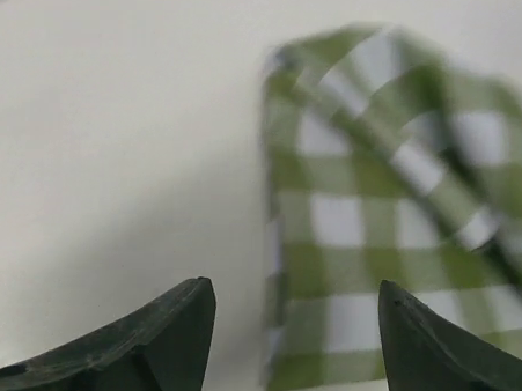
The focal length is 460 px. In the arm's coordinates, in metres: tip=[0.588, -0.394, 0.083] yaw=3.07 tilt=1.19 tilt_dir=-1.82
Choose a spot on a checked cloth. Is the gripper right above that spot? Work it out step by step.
Checked cloth: at (427, 177)
Spot straight below the gripper: (244, 303)
Offset right in the image ≈ 0.088 m
Offset up in the image ≈ 0.067 m
Image right, in the arm's axes = (cos(yaw), sin(yaw)) = (cos(3.07), sin(3.07)) = (-0.997, 0.072)
Image up, in the arm's axes = (-sin(yaw), cos(yaw)) = (-0.072, -0.997)
Move = offset right × image right + offset up × image up = 0.088 × (-0.997, 0.072) + 0.067 × (-0.072, -0.997) = (-0.093, -0.060) m
New position = tip + move = (0.588, -0.394) + (-0.093, -0.060) = (0.495, -0.454) m
Distance to move = √((-0.093)² + (-0.060)²) = 0.111 m
Lined up (within 0.02 m)? 0.111 ≥ 0.02, so no
